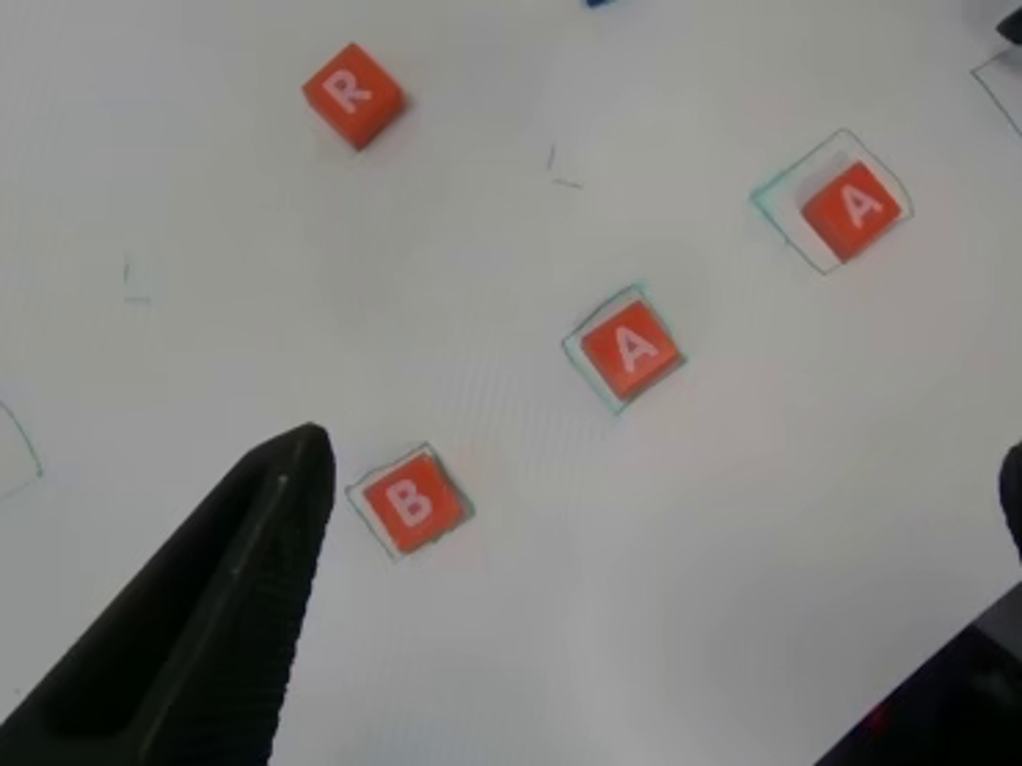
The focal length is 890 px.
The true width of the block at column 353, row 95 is 33 millimeters.
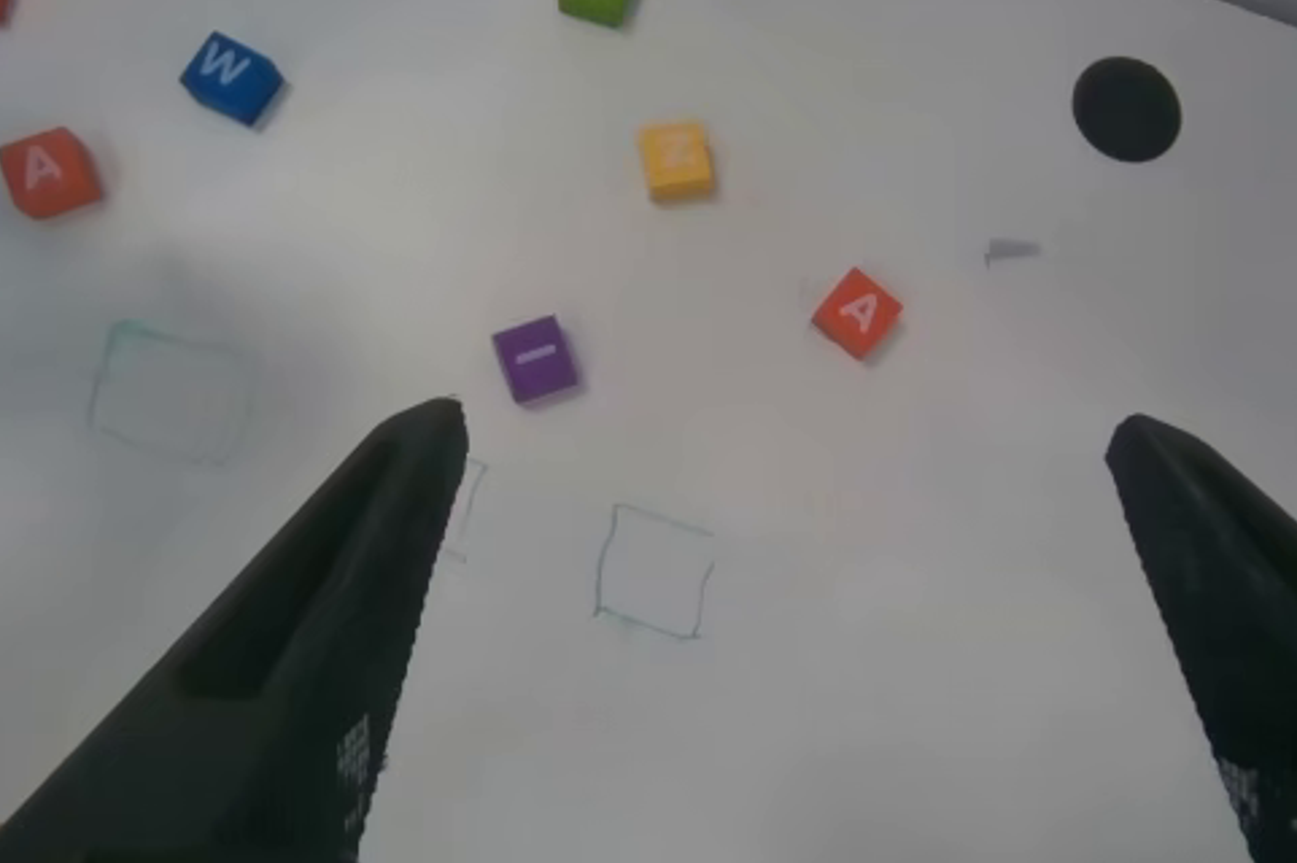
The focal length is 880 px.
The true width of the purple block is 29 millimeters.
